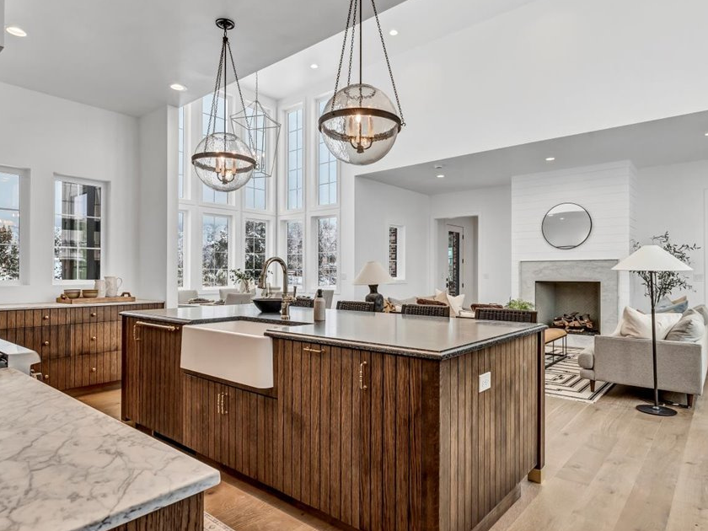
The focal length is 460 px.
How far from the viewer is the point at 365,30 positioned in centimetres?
706

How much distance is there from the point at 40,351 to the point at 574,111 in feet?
20.8

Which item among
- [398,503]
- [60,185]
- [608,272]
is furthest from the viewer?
[608,272]

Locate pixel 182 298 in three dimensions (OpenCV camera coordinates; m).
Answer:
(-2.91, 0.57, 7.71)

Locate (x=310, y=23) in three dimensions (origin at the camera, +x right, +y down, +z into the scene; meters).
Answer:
(-0.31, -1.73, 3.32)

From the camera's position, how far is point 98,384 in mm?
4510

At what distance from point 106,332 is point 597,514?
4385 millimetres

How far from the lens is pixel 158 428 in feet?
10.1

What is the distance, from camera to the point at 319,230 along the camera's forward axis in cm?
905

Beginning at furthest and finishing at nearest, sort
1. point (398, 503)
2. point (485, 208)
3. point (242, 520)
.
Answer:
point (485, 208) → point (242, 520) → point (398, 503)

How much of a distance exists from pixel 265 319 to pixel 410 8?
5.38 metres

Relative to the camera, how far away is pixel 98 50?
12.3ft

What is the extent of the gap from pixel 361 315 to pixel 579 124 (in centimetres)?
424

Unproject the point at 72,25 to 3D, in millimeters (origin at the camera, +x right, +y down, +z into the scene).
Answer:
(-2064, -1751, 3389)

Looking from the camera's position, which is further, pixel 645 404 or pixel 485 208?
pixel 485 208

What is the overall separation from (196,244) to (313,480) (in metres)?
6.80

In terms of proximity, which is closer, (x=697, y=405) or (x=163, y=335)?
(x=163, y=335)

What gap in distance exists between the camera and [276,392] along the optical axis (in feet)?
7.34

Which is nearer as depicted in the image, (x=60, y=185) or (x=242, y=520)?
(x=242, y=520)

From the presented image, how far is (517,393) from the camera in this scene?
7.52 feet

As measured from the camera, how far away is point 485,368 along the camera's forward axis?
1991 mm

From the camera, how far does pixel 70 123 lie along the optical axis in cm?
489

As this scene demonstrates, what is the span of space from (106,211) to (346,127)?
3.59 m
